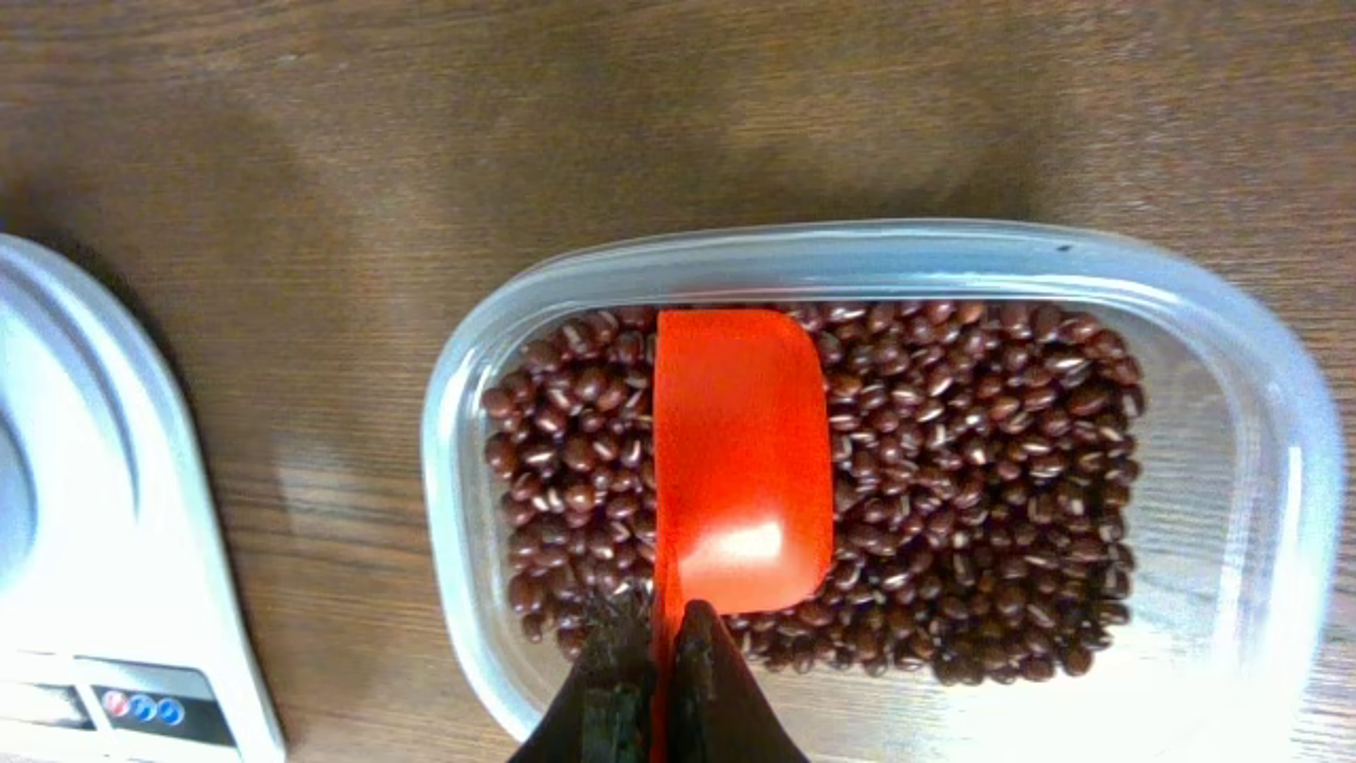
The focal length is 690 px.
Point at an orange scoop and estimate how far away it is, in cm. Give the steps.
Location: (742, 431)
Edges: (657, 529), (831, 529)
Apparent span = 831 - 657 = 174 px
Physical span ≈ 2.8 cm
Distance from the camera = focal length * physical span / apparent span = 690 * 2.8 / 174 = 11.1 cm
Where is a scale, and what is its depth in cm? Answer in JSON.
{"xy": [130, 670], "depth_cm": 26.5}
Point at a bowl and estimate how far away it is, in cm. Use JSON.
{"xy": [1244, 594], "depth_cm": 11.6}
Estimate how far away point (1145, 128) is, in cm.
16.2
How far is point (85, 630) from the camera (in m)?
0.262
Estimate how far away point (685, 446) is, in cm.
10.7
